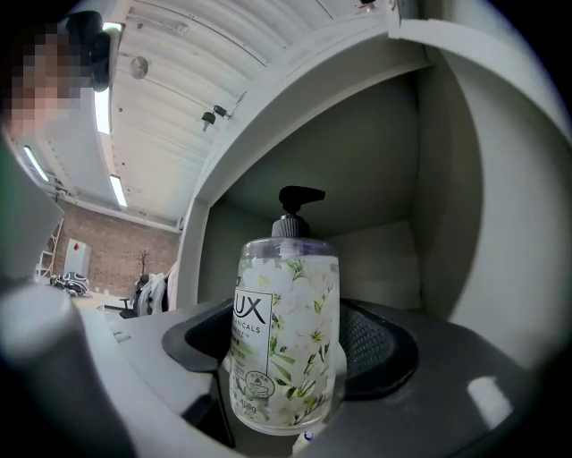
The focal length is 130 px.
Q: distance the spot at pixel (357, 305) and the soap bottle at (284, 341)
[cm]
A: 4.5
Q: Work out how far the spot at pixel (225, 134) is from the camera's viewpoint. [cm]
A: 13.6
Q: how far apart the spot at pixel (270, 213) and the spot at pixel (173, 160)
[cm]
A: 235.2
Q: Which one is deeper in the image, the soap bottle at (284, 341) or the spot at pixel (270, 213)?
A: spot at pixel (270, 213)
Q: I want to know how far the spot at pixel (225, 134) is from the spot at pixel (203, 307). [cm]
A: 17.9
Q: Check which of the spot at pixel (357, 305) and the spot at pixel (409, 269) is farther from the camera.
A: spot at pixel (409, 269)
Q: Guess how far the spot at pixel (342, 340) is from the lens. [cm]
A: 6.9
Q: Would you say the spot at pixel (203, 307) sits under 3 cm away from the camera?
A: No.
